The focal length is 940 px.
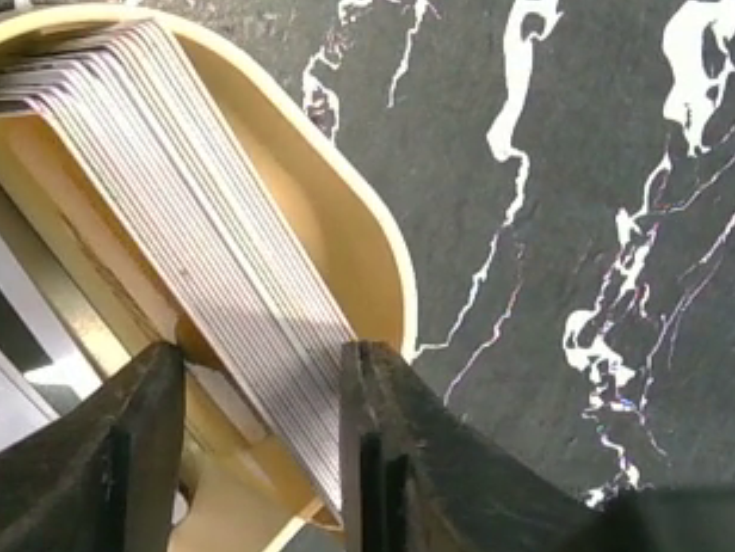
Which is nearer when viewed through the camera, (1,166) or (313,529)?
(1,166)

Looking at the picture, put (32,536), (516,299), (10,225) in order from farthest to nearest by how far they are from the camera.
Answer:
(516,299) → (10,225) → (32,536)

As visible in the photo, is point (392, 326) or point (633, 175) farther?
point (633, 175)

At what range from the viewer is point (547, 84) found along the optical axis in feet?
0.736

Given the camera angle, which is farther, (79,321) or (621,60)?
(621,60)

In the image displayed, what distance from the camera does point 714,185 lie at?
25.8 cm

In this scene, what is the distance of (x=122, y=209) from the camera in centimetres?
12.5

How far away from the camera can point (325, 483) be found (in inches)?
5.91

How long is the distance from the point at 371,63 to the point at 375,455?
12.5 cm

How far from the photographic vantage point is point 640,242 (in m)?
0.252

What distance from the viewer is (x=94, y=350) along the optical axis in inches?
6.82

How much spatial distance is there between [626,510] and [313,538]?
20.7cm

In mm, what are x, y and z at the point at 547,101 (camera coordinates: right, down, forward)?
(43, -42, 226)

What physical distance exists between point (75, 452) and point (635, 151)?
7.30 inches

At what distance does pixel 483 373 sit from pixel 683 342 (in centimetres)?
6.7

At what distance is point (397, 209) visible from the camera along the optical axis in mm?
216

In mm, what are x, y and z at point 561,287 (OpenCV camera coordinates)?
(50, 3, 244)

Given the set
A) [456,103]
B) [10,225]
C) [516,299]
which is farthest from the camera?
[516,299]

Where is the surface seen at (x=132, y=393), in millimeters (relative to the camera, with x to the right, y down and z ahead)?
(-29, 14, 113)

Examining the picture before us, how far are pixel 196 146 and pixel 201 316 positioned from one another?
0.079ft

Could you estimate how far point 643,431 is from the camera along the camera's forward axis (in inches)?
10.76

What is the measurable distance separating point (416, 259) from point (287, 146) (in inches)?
2.42

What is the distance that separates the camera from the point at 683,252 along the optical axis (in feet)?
0.852
